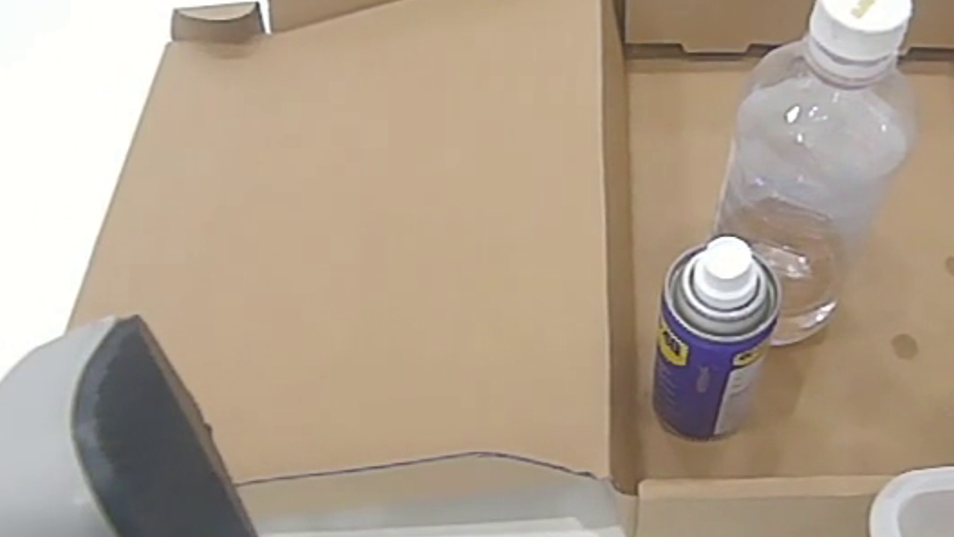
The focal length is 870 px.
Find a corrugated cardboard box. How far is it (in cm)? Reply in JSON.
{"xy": [398, 230], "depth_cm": 40.8}
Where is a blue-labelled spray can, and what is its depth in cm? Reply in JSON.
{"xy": [720, 302], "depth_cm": 31.3}
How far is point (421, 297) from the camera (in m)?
0.382
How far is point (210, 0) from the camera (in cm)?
54.6
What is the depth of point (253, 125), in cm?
47.5
